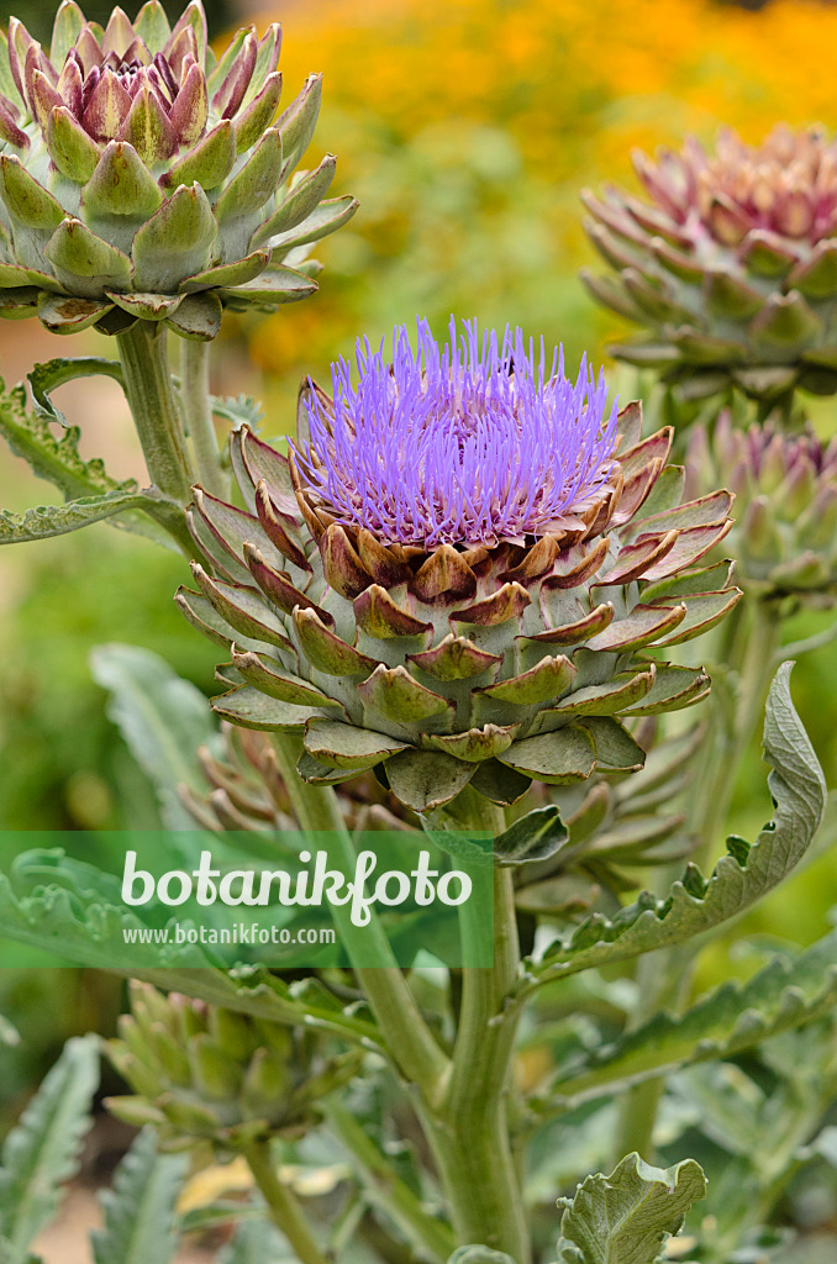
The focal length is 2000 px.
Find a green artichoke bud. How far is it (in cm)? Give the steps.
Location: (459, 575)
Edges: (178, 594), (728, 568)
Size in the image = sqrt((728 - 178)^2 + (594 - 568)^2) = 551 px
Physical size ≈ 12.0 cm
Depth = focal length * physical size / size in the image = 2000 * 12.0 / 551 = 43.6 cm
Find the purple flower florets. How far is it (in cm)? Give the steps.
Location: (458, 438)
Edges: (299, 446), (615, 431)
Size in the image = sqrt((615 - 299)^2 + (446 - 431)^2) = 316 px
Physical size ≈ 7.0 cm
Depth = focal length * physical size / size in the image = 2000 * 7.0 / 316 = 44.3 cm
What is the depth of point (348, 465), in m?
0.44
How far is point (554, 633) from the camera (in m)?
0.42
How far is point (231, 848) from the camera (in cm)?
54.4
